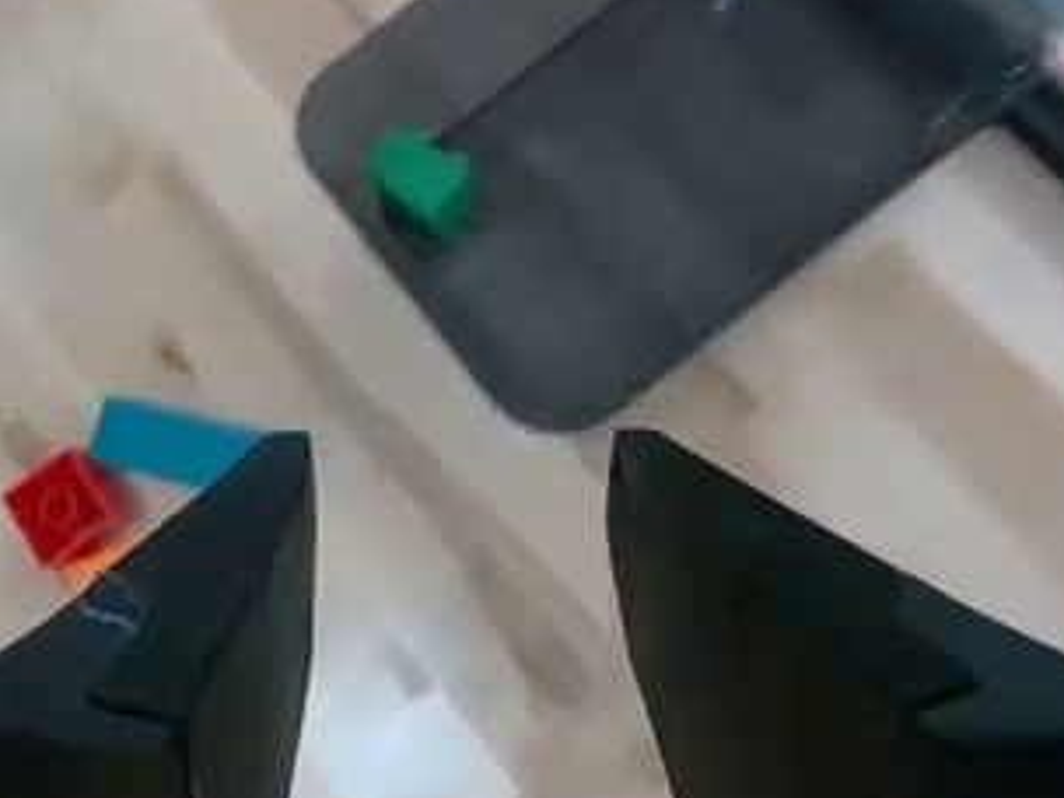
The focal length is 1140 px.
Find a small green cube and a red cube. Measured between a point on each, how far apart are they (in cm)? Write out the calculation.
Small green cube: at (421, 176), depth ~ 39.0 cm
Red cube: at (71, 502), depth ~ 40.4 cm
Difference across the image ~ 16.8 cm
Depth difference = 40.4 - 39.0 = 1.4 cm
Total distance = sqrt(difference across the image**2 + depth difference**2) = sqrt(16.8**2 + 1.4**2) = 16.9 cm
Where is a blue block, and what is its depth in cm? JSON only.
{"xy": [155, 442], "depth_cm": 41.2}
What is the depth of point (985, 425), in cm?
37.3
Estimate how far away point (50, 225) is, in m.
0.455
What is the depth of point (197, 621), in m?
0.069
